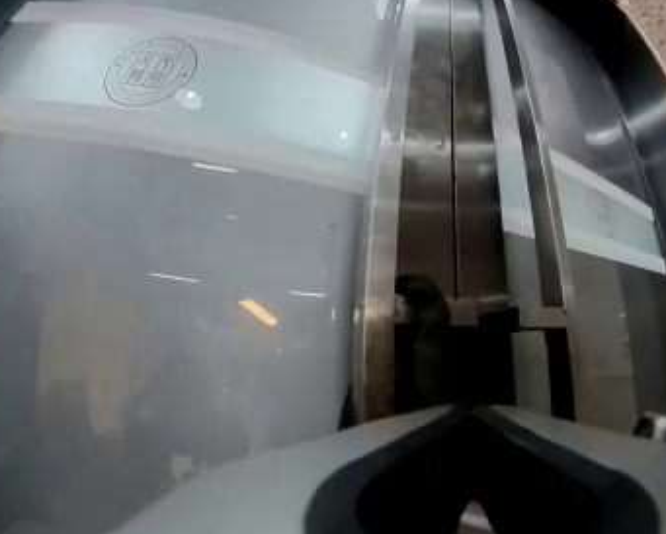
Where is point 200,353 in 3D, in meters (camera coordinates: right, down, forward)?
(-0.130, 0.080, 0.292)

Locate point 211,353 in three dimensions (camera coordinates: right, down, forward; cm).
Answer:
(-11.9, 8.0, 29.4)

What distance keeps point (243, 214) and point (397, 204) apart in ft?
0.557

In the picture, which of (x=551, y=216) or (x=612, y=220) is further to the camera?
(x=612, y=220)

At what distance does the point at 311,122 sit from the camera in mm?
379

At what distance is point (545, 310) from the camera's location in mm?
269

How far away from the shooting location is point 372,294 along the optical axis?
239mm

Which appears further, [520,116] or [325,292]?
[520,116]

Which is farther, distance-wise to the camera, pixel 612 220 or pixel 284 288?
pixel 612 220

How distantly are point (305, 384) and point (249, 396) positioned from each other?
0.056 metres

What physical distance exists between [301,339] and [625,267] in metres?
0.741

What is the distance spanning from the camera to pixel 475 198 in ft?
1.284

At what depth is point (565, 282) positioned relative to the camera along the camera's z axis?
28.6 centimetres

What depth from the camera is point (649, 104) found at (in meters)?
0.592

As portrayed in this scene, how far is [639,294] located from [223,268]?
0.861 metres

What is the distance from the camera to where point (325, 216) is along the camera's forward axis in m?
0.349

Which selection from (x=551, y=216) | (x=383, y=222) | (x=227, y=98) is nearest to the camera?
(x=383, y=222)

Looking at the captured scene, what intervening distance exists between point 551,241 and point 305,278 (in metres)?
0.313

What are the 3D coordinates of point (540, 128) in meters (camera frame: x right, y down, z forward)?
(0.313, -0.232, 0.362)

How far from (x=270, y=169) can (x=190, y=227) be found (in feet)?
0.356

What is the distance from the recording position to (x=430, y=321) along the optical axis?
7.80 inches

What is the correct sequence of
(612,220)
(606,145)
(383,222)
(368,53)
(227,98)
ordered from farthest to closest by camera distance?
(606,145) > (612,220) > (368,53) > (227,98) > (383,222)

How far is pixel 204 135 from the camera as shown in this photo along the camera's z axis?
0.349 m
